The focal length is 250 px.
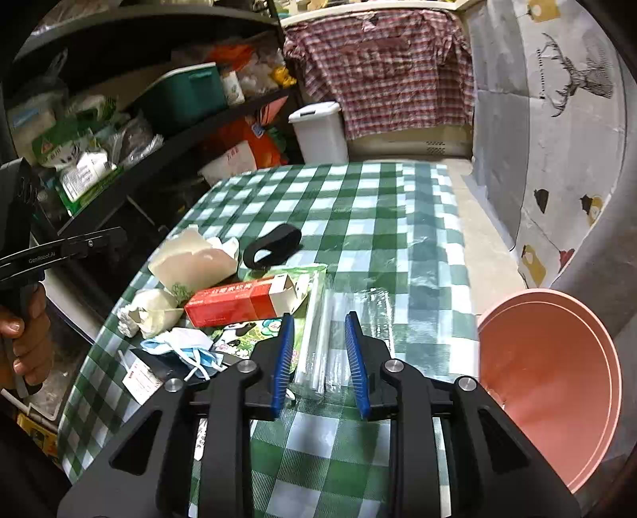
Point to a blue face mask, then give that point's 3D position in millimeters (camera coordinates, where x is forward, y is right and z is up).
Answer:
(186, 349), at (151, -95, -63)

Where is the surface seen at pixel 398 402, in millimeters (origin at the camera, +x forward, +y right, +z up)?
(63, 24, -43)

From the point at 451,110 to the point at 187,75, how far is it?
3.446 feet

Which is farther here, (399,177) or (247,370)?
(399,177)

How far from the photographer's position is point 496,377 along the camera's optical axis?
285 mm

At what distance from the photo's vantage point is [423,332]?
179 mm

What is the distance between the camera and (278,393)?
73mm

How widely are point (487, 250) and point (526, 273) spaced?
0.509 feet

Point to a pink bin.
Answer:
[557,378]

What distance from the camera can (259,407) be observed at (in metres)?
0.065

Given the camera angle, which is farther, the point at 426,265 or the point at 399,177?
the point at 399,177

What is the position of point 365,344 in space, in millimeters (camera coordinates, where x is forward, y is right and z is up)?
(94, 19, -33)

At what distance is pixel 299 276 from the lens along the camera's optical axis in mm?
235

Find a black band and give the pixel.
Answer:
[275,245]

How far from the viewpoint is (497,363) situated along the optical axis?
266 millimetres

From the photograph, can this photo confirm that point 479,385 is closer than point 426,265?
Yes

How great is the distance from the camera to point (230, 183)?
49.8cm

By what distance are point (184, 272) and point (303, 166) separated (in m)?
0.336

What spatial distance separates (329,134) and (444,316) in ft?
3.015

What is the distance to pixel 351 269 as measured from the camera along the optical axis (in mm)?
246
